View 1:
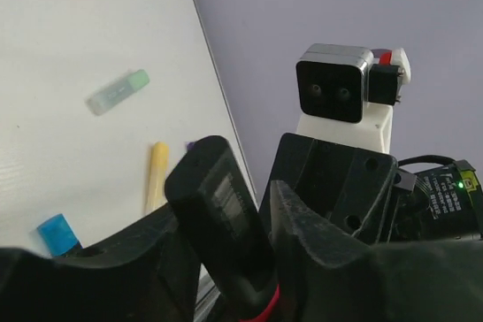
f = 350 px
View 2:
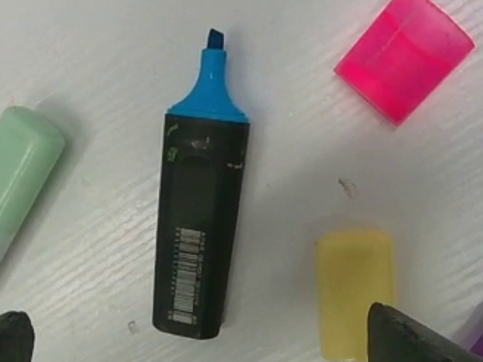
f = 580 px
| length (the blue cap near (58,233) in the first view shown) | 3.5 centimetres. |
